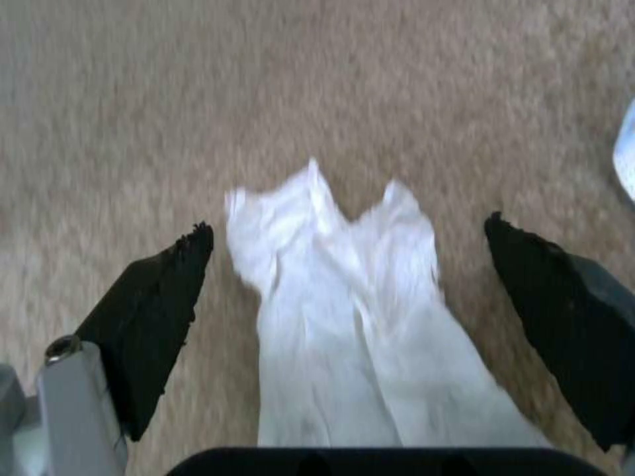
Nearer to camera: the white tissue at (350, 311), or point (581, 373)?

point (581, 373)

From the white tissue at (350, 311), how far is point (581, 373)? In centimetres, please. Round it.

7

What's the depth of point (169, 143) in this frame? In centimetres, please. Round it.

16

